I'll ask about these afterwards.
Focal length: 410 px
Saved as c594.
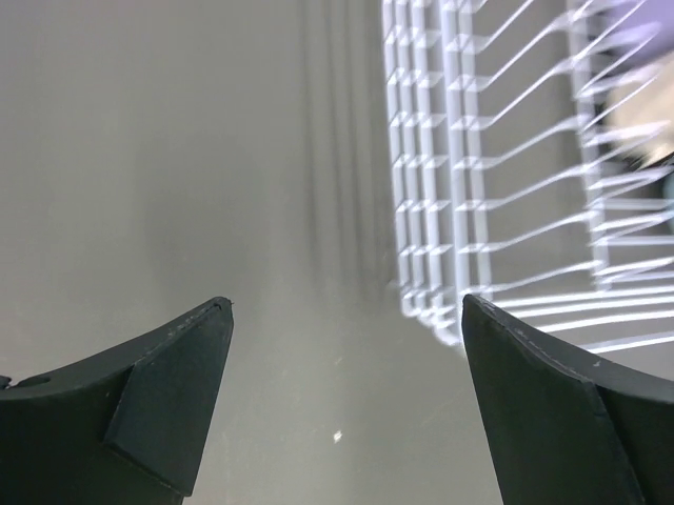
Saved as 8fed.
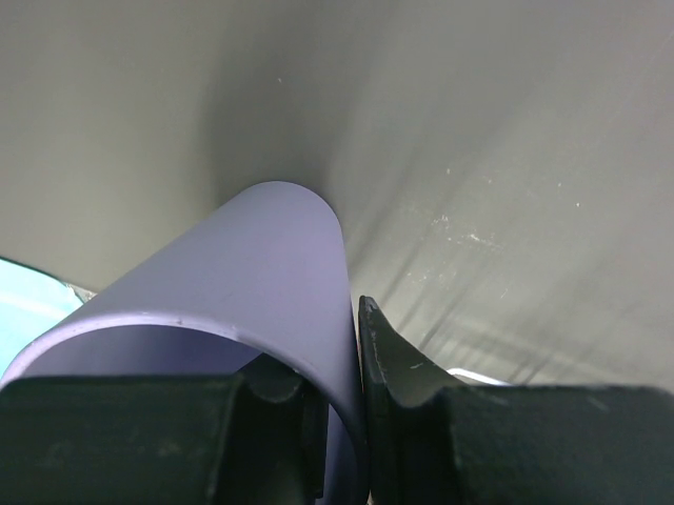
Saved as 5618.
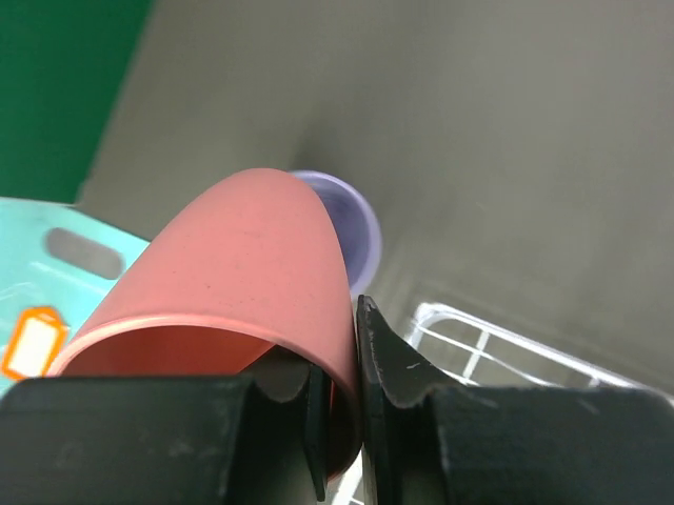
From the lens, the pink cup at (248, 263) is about 4 inches away.
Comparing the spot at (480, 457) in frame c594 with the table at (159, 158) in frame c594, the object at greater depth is the spot at (480, 457) in frame c594.
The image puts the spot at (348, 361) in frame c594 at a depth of 11 inches.
